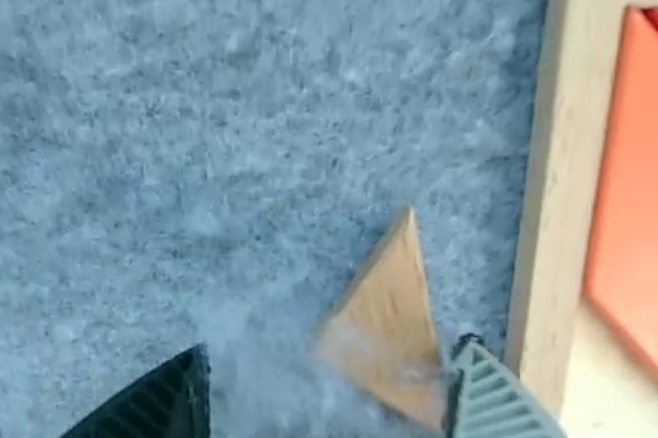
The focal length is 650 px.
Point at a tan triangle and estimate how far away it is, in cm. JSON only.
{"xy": [388, 327], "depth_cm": 12.1}
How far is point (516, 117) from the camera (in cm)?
11.8
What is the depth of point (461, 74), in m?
0.117
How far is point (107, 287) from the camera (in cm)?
12.9
